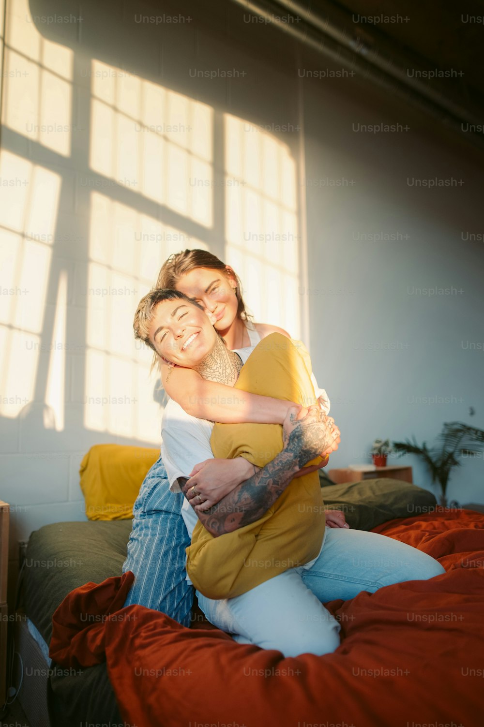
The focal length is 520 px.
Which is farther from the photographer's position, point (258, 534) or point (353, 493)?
point (353, 493)

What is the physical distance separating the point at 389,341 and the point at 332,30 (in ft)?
8.09

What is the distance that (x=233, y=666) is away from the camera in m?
1.04

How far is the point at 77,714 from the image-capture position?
129 centimetres

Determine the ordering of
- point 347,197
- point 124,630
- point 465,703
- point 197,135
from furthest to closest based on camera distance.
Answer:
1. point 347,197
2. point 197,135
3. point 124,630
4. point 465,703

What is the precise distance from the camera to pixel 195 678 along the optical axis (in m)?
1.02

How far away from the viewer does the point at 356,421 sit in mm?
4336

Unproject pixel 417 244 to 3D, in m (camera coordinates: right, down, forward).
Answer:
(1.70, -1.15, 5.10)

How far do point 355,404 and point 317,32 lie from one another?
9.10 feet

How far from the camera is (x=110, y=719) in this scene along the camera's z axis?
114cm

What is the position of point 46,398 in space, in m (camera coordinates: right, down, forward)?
(-1.08, 0.20, 2.90)

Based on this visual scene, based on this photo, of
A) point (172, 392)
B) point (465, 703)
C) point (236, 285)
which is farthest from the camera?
point (236, 285)

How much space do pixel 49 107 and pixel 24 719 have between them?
3086 millimetres

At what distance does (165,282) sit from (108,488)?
1.27 metres

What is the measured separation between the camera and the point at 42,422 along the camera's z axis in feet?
9.43

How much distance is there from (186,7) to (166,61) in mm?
503

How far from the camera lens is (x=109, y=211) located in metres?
3.23

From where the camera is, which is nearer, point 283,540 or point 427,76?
point 283,540

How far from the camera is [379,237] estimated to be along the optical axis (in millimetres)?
4766

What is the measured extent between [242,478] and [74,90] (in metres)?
2.86

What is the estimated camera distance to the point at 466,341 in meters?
5.43

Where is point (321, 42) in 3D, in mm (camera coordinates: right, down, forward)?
(559, -2267, 3709)

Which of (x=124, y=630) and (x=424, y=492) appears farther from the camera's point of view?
(x=424, y=492)
